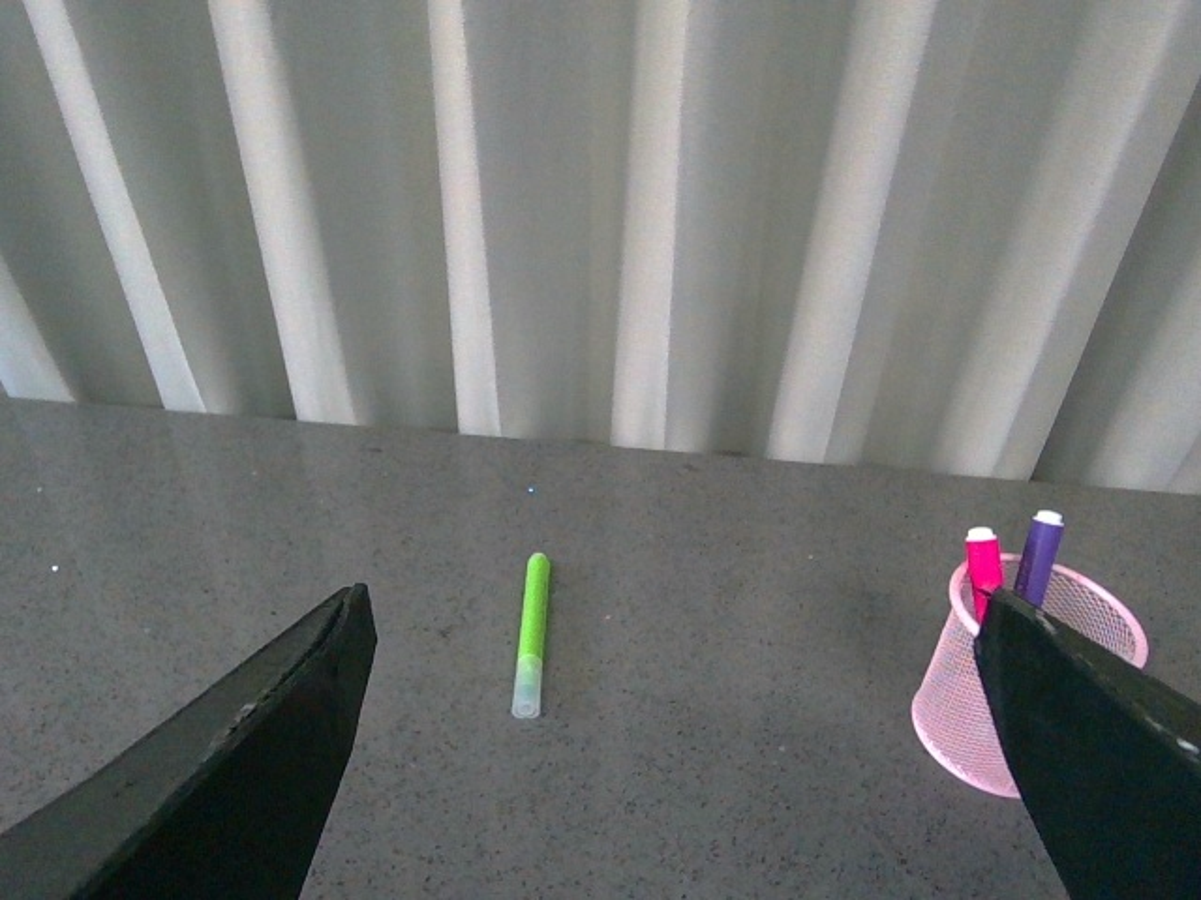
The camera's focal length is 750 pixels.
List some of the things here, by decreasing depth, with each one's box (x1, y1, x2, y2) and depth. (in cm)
1. green marker: [512, 553, 550, 718]; 43.0 cm
2. purple marker: [1013, 510, 1064, 608]; 37.9 cm
3. pink marker: [965, 527, 1004, 622]; 35.6 cm

